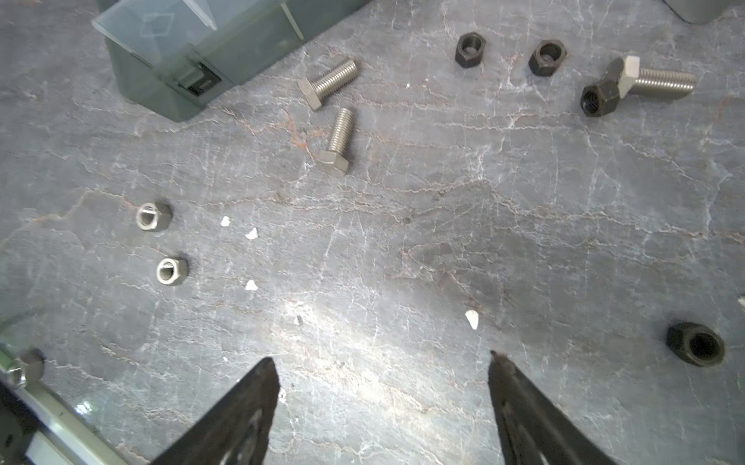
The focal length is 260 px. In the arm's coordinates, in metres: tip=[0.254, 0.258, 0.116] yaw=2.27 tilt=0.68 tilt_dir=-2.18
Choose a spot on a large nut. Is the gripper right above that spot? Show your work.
Large nut: pixel (694, 343)
Spot straight below the gripper: (408, 322)
Gap right in the picture: about 0.174 m
Gap up in the picture: about -0.008 m
Picture right, in the arm's axes = (cos(yaw), sin(yaw)) = (cos(2.27), sin(2.27)) = (-0.644, 0.765)
Picture up, in the arm's axes = (-sin(yaw), cos(yaw)) = (-0.765, -0.644)
Move = gap right * picture right + gap up * picture up = 0.174 * (-0.644, 0.765) + (-0.008) * (-0.765, -0.644) = (-0.106, 0.138) m
New position = tip + move = (0.254, 0.258) + (-0.106, 0.138) = (0.148, 0.396) m
Length of the move = sqrt((-0.106)^2 + 0.138^2) = 0.174 m
Lined up (within 0.02 m)? 0.174 >= 0.02, so no
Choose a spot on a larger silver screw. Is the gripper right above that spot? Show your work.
Larger silver screw: pixel (316, 89)
Spot straight below the gripper: (408, 322)
Gap right in the picture: about -0.068 m
Gap up in the picture: about 0.175 m
Picture right, in the arm's axes = (cos(yaw), sin(yaw)) = (cos(2.27), sin(2.27)) = (-0.644, 0.765)
Picture up, in the arm's axes = (-sin(yaw), cos(yaw)) = (-0.765, -0.644)
Move = gap right * picture right + gap up * picture up = -0.068 * (-0.644, 0.765) + 0.175 * (-0.765, -0.644) = (-0.090, -0.165) m
New position = tip + move = (0.254, 0.258) + (-0.090, -0.165) = (0.164, 0.093) m
Length of the move = sqrt((-0.090)^2 + (-0.165)^2) = 0.188 m
Lined up (within 0.02 m)? 0.188 >= 0.02, so no
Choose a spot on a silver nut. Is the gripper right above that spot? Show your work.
Silver nut: pixel (153, 214)
Spot straight below the gripper: (408, 322)
Gap right in the picture: about -0.234 m
Gap up in the picture: about 0.087 m
Picture right, in the arm's axes = (cos(yaw), sin(yaw)) = (cos(2.27), sin(2.27)) = (-0.644, 0.765)
Picture up, in the arm's axes = (-sin(yaw), cos(yaw)) = (-0.765, -0.644)
Move = gap right * picture right + gap up * picture up = -0.234 * (-0.644, 0.765) + 0.087 * (-0.765, -0.644) = (0.084, -0.235) m
New position = tip + move = (0.254, 0.258) + (0.084, -0.235) = (0.338, 0.023) m
Length of the move = sqrt(0.084^2 + (-0.235)^2) = 0.250 m
Lined up (within 0.02 m)? 0.250 >= 0.02, so no
